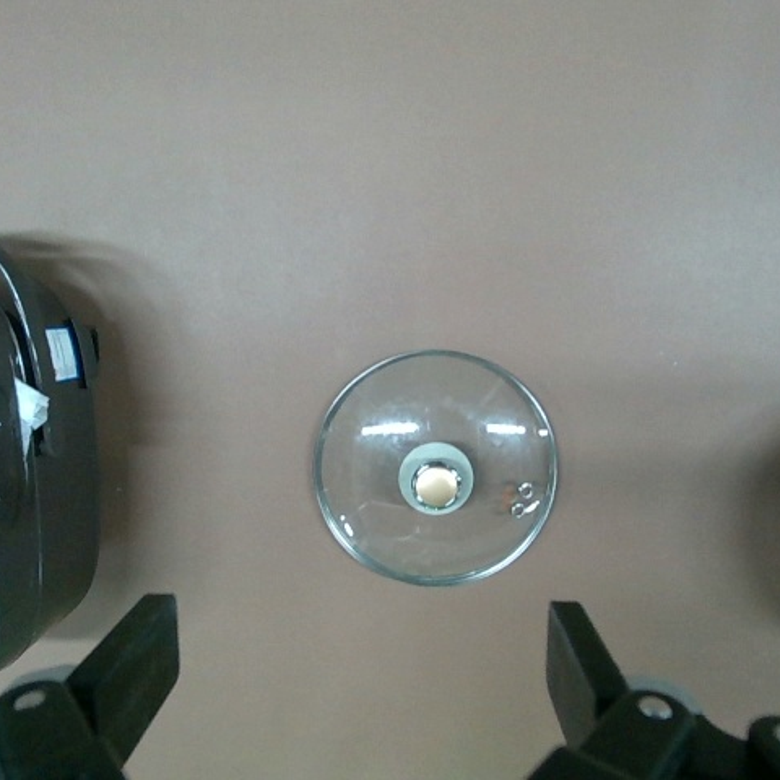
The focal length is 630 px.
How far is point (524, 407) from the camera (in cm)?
61.9
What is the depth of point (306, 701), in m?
0.664
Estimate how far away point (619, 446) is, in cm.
62.0
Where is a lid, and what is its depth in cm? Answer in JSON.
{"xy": [434, 470], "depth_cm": 57.6}
